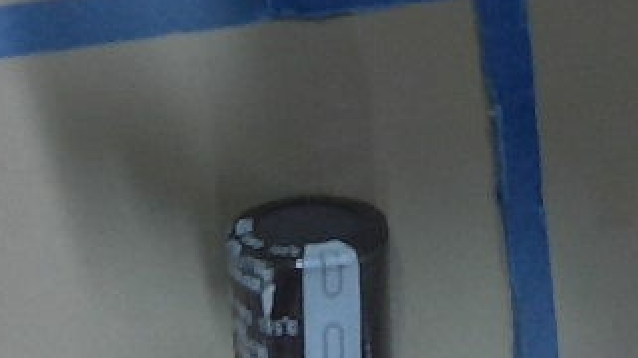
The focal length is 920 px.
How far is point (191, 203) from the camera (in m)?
0.186
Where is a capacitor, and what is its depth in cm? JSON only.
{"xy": [307, 257], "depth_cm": 15.8}
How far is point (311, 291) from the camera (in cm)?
15.9
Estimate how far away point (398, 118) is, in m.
0.180
